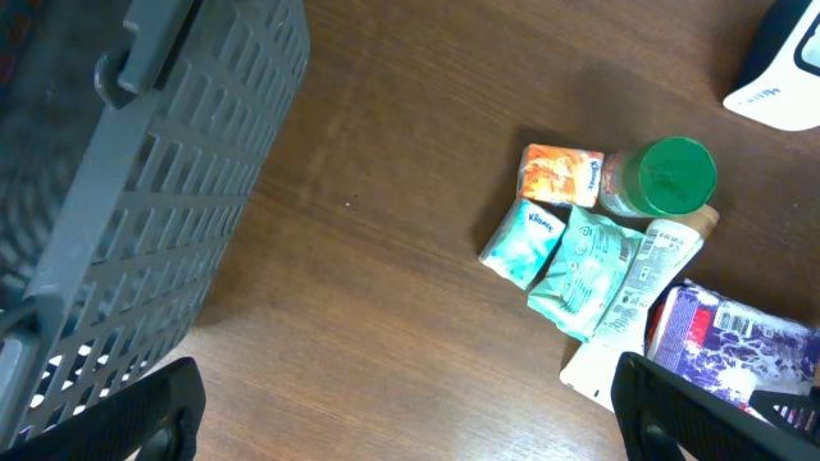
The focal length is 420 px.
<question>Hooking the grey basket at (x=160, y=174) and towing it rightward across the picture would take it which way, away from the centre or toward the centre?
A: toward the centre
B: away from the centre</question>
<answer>A: toward the centre</answer>
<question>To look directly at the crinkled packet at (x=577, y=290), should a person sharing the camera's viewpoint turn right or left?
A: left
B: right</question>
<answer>B: right</answer>
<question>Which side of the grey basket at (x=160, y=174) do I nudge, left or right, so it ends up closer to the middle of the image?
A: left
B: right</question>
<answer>A: left</answer>
